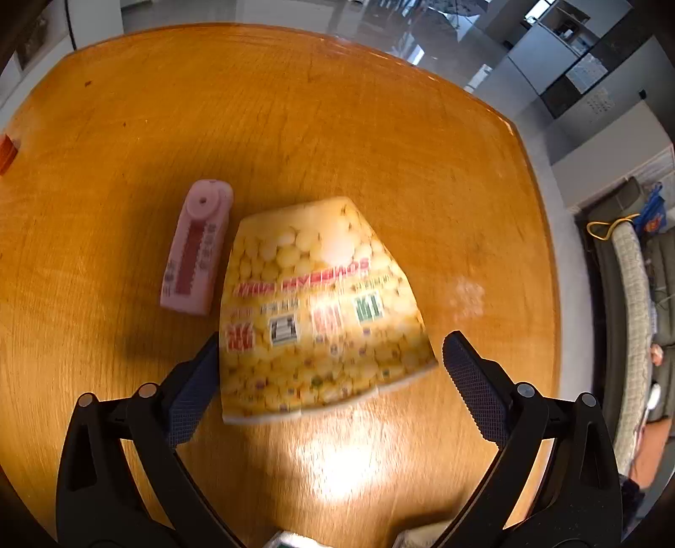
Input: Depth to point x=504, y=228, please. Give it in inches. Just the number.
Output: 7.5
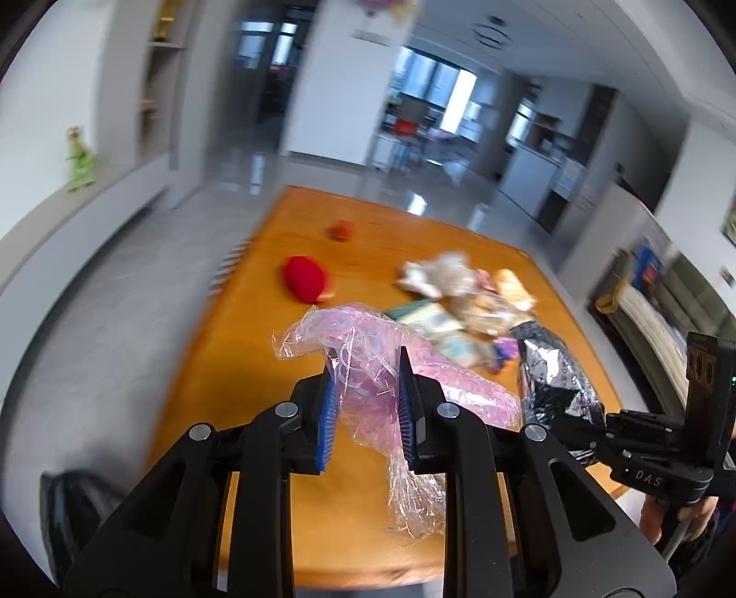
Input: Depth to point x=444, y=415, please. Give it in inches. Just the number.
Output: 2.8
